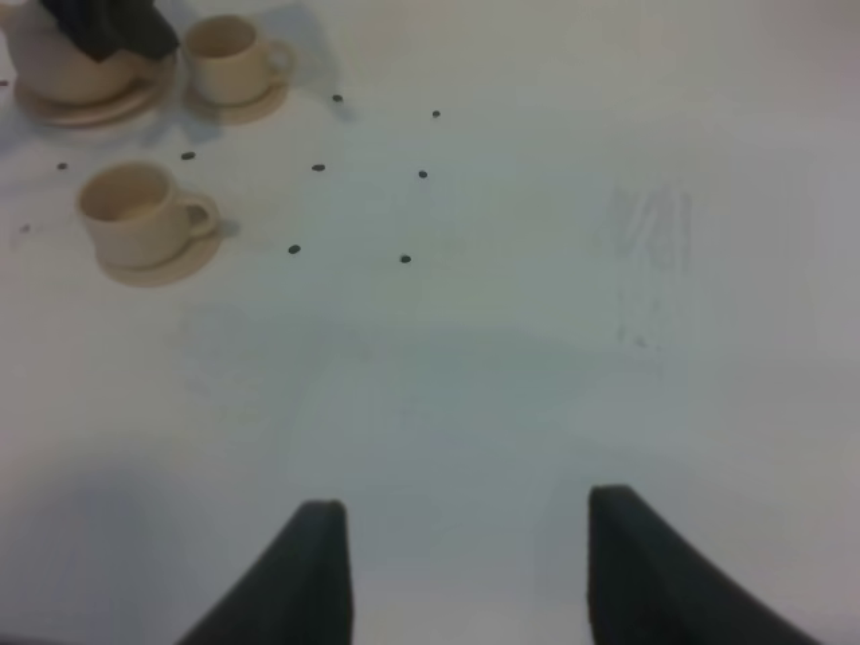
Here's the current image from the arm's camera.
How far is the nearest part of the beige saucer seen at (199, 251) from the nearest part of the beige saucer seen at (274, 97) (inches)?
4.0 inches
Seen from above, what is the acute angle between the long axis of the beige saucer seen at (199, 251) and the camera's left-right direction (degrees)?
23 deg
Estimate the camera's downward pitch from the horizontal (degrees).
52 deg
